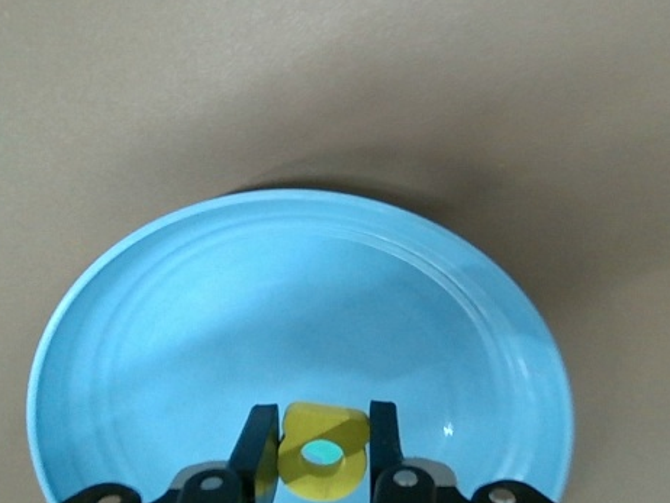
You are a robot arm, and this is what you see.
Next, the distance between the point at x=331, y=379 and the point at x=353, y=416. Measure in cm. 6.9cm or so.
Depth reading at the point at x=353, y=416, in cm? The depth is 15.1cm.
depth of the point at x=431, y=99
Measure in cm. Maybe 18.9cm.
For this photo, is the point at x=596, y=129 or the point at x=331, y=379 closer to the camera? The point at x=596, y=129 is in front.
In this image, is the point at x=604, y=297 over 17cm away from the camera? yes
What's the 3D distance the point at x=431, y=99 to the point at x=604, y=297, in cm? It's about 10.1cm.
